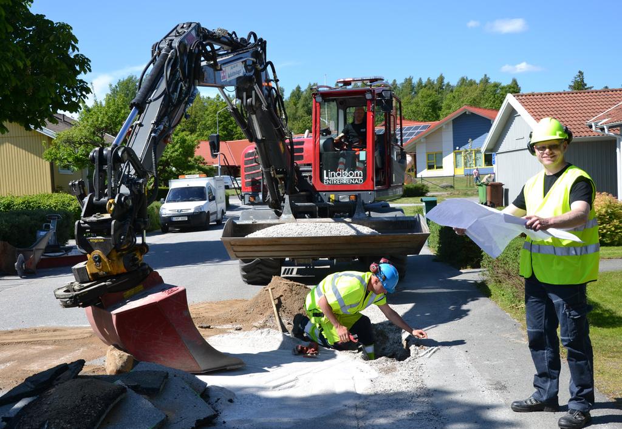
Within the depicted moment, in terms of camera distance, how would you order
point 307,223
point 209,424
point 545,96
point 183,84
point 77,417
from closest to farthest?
point 77,417 < point 209,424 < point 183,84 < point 307,223 < point 545,96

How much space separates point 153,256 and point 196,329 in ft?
35.8

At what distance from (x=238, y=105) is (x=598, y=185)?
16424 millimetres

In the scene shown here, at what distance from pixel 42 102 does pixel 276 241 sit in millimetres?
8104

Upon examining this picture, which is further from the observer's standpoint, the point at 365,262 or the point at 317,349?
the point at 365,262

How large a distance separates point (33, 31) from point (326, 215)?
8832 millimetres

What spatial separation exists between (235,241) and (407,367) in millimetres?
3875

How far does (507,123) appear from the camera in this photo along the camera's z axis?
2780 centimetres

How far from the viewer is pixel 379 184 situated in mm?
11039

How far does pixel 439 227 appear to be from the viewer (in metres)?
13.7

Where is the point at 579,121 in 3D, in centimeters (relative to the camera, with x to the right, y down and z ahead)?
(961, -334, 2209)

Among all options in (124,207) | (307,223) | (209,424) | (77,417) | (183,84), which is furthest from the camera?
(307,223)

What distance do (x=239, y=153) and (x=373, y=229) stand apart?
43639 millimetres

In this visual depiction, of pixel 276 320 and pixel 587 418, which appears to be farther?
pixel 276 320

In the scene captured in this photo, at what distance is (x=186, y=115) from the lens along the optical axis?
726 cm

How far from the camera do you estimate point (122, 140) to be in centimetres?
626

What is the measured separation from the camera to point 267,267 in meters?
10.6

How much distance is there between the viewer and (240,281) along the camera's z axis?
1202 cm

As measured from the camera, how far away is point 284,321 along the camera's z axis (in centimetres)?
788

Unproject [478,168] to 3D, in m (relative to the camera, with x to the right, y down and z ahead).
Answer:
(13.77, -3.80, 50.84)

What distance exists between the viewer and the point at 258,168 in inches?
505

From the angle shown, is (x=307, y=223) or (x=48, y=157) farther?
(x=48, y=157)

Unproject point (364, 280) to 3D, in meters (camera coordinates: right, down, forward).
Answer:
(0.55, 0.68, 6.38)
